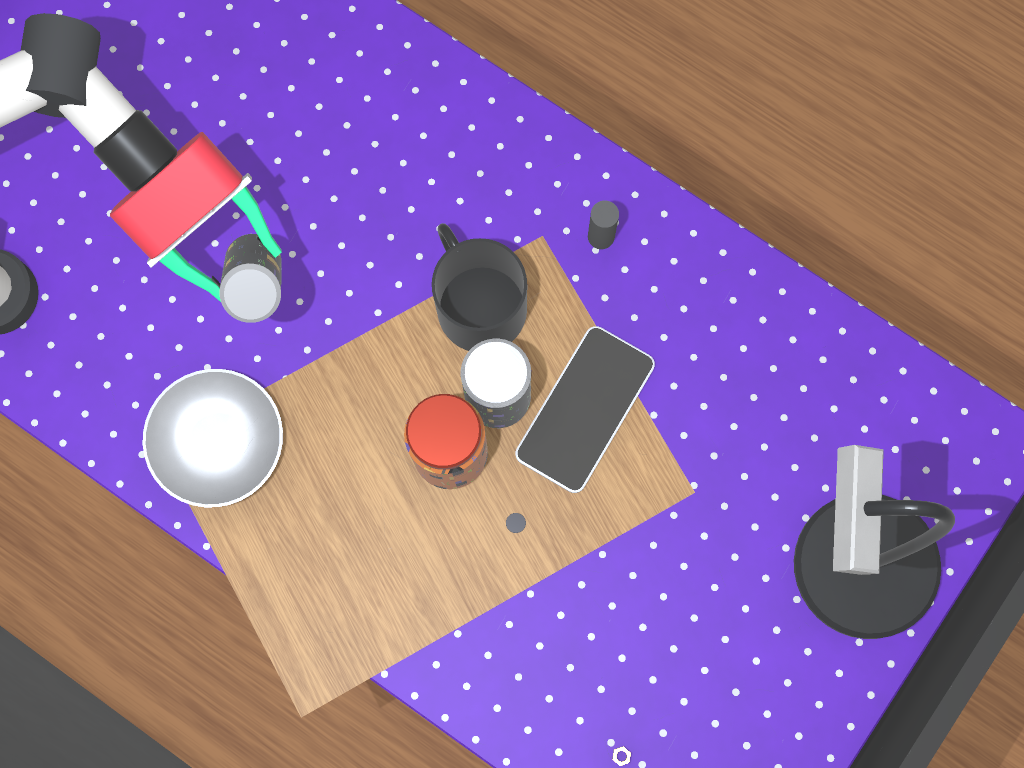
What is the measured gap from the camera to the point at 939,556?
150.2 centimetres

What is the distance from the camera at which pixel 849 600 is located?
1.49 metres

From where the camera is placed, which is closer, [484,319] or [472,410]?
[472,410]

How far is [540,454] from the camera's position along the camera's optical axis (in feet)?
5.02

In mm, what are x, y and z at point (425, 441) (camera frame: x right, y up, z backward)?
(-79, -52, -1405)

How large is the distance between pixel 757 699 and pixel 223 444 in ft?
1.91

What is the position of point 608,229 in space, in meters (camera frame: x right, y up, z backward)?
(0.095, 0.152, -1.513)

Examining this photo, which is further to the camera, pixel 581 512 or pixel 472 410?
pixel 581 512

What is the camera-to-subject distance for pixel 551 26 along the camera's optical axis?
258.0cm

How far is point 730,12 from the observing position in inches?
101.67

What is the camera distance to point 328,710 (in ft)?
7.75

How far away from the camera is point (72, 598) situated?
94.49 inches

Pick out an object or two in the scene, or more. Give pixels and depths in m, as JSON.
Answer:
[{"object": "can", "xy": [497, 382], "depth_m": 1.429}, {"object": "phone", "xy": [585, 409], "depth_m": 1.538}]

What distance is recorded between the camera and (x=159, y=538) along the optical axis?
2.42m

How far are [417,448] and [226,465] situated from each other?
0.24 m

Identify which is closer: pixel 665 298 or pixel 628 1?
pixel 665 298

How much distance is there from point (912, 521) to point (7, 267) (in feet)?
3.06

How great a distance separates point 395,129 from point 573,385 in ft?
1.08
